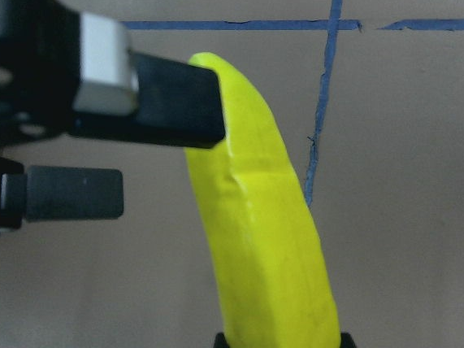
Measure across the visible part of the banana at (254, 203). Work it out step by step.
Real size ≈ 3.6 cm
Endpoints: (201, 215), (301, 193)
Size in pixels = sqrt((301 - 201)^2 + (215 - 193)^2) = 102 px
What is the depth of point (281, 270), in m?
0.12
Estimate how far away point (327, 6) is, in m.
0.36
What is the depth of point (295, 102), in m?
0.35
